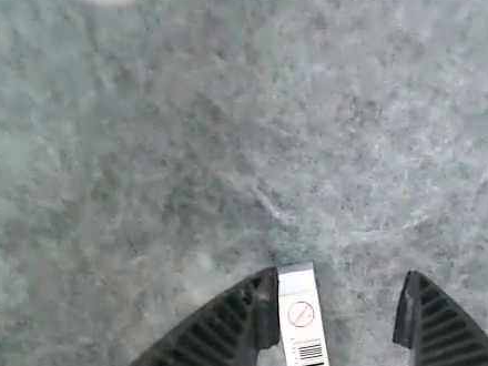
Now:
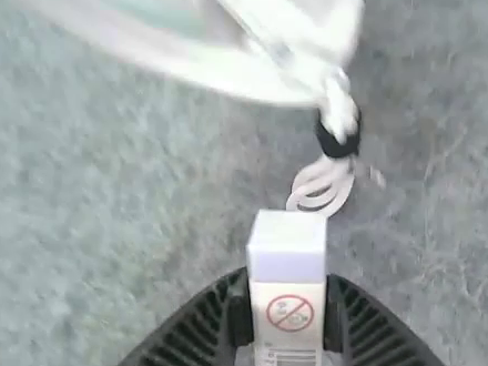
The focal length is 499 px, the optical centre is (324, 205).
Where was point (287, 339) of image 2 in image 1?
moved
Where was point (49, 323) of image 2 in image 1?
out of view
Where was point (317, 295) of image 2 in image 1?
moved
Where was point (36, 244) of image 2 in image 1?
out of view
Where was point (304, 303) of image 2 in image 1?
moved
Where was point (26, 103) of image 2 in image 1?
out of view
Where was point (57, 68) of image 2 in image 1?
out of view
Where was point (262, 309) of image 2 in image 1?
moved
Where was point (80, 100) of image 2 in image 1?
out of view
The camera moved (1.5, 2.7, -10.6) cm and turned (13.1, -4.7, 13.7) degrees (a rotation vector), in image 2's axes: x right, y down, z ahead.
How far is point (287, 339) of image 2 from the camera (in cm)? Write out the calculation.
In image 1: it moved, so can't triangulate
Depth: about 12.5 cm
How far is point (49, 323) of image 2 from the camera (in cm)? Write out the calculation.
In image 1: out of view, so can't triangulate
Depth: about 30.2 cm
